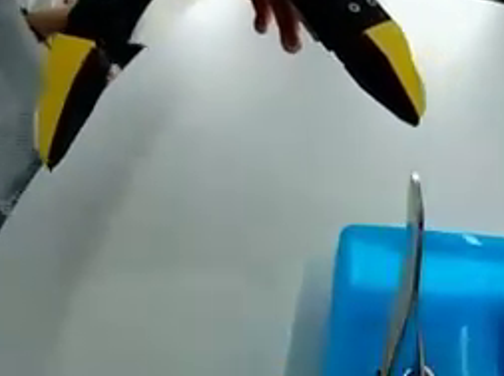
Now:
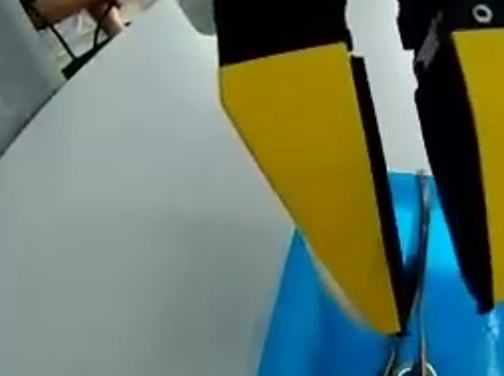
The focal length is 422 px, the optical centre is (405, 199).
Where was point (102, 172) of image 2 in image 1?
[126, 209]
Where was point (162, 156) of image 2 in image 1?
[182, 197]
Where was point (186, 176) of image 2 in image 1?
[207, 217]
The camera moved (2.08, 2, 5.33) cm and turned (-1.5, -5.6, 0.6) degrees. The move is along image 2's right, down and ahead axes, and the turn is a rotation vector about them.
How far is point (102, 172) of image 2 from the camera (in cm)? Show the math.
Same point in image 1: (126, 209)
Lens distortion: too large to triangulate
Estimated depth ≈ 21.9 cm
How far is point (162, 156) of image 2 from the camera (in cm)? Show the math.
Same point in image 1: (182, 197)
Lens distortion: too large to triangulate
Estimated depth ≈ 23.3 cm
